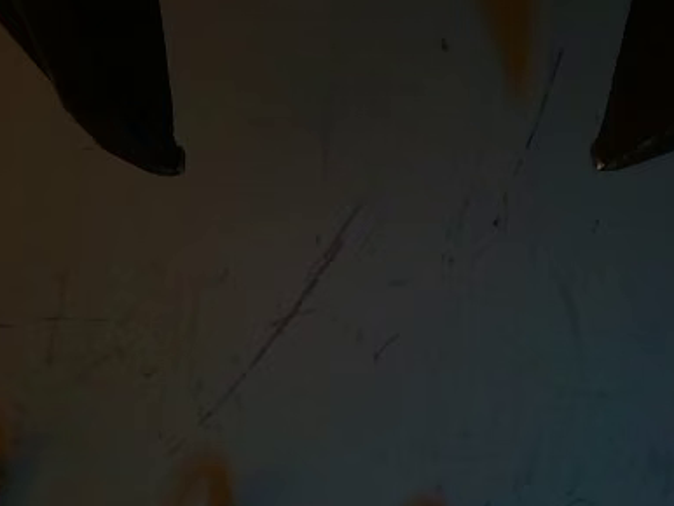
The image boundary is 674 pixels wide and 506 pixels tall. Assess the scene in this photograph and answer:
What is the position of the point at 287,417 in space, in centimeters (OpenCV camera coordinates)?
(-1.0, 3.4, 14.2)

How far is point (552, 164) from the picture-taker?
0.424 ft

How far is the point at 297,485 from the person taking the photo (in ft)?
0.474

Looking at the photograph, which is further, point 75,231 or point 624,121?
point 75,231

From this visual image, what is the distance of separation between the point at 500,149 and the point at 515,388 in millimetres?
48

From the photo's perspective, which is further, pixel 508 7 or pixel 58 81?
pixel 508 7

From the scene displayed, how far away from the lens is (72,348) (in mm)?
141

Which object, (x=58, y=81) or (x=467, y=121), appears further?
(x=467, y=121)

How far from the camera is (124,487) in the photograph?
5.70 inches

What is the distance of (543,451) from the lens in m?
0.143

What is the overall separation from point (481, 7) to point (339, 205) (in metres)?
0.043

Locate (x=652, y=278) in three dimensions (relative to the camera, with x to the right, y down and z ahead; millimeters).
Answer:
(61, 5, 135)

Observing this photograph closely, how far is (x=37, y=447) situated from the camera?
144mm

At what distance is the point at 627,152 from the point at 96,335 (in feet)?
0.342

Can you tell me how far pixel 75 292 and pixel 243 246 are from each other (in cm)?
3.6

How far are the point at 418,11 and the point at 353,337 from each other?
6.3 centimetres

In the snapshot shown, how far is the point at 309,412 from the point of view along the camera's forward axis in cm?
14.2

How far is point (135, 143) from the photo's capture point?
0.093 m

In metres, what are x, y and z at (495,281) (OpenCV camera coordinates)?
(0.031, 0.006, 0.135)

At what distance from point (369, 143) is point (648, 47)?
0.053 meters

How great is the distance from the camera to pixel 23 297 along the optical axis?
0.139 metres
